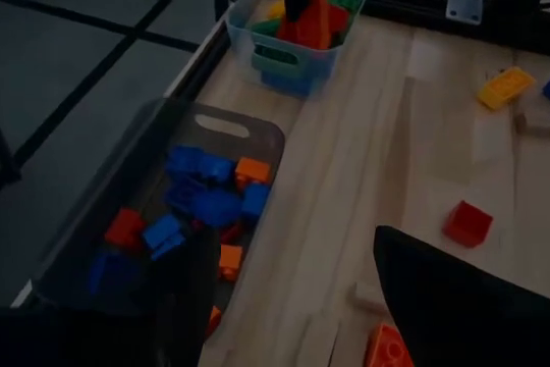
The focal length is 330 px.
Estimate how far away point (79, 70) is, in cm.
162.9
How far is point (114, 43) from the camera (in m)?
1.739
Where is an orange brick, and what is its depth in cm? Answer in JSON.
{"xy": [230, 251], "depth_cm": 28.1}
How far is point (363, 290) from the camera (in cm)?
28.2
